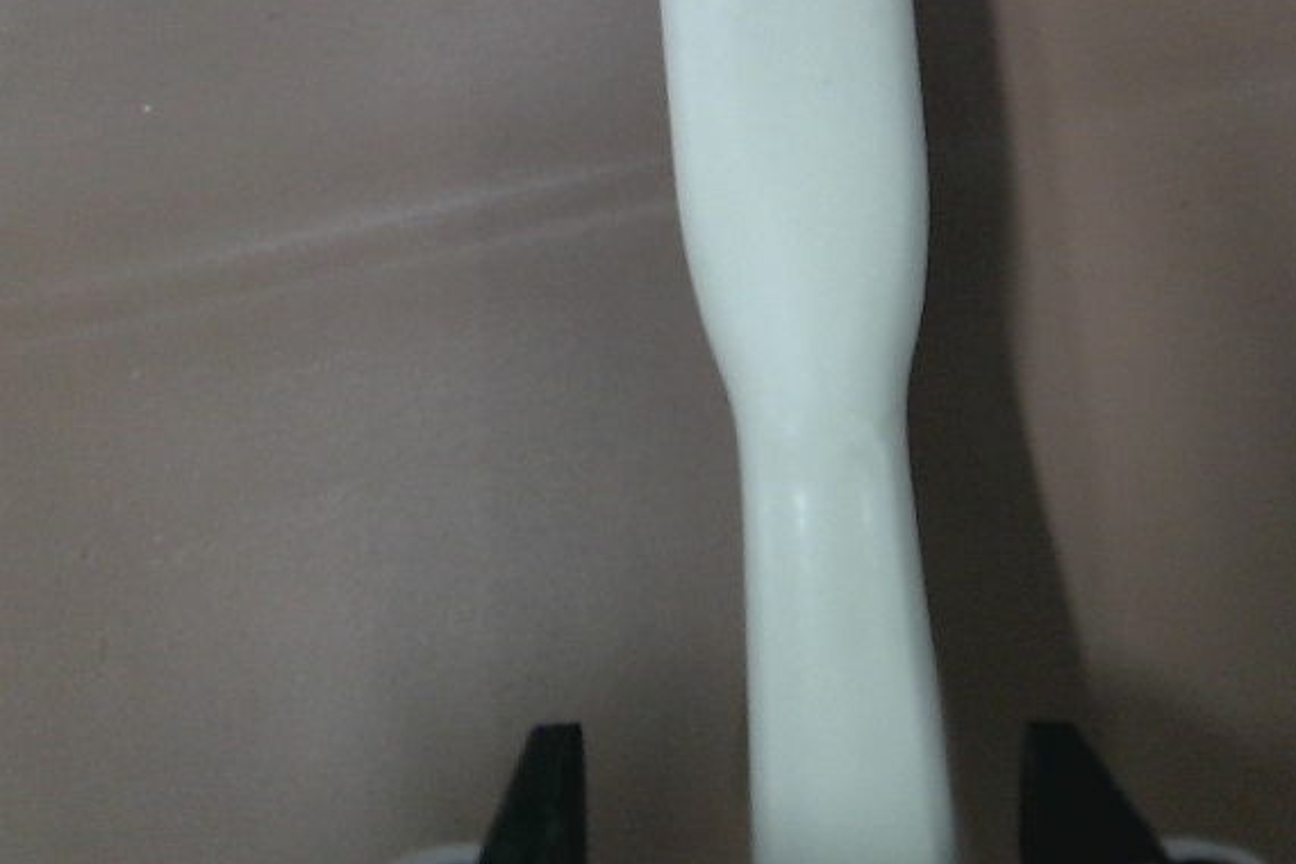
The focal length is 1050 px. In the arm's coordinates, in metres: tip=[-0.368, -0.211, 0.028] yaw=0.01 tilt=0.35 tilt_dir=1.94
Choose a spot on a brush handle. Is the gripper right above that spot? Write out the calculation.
Brush handle: at (796, 255)
Spot straight below the gripper: (815, 773)
Gap right in the picture ≈ 0.003 m
Gap up in the picture ≈ 0.074 m
Picture right, in the arm's axes = (cos(yaw), sin(yaw)) = (cos(0.01), sin(0.01)) = (1.000, 0.010)
Picture up, in the arm's axes = (-sin(yaw), cos(yaw)) = (-0.010, 1.000)
Move = gap right × picture right + gap up × picture up = 0.003 × (1.000, 0.010) + 0.074 × (-0.010, 1.000) = (0.002, 0.074) m
New position = tip + move = (-0.368, -0.211) + (0.002, 0.074) = (-0.366, -0.137) m
Distance to move = √(0.002² + 0.074²) = 0.074 m
Lined up (within 0.02 m)? 0.074 ≥ 0.02, so no
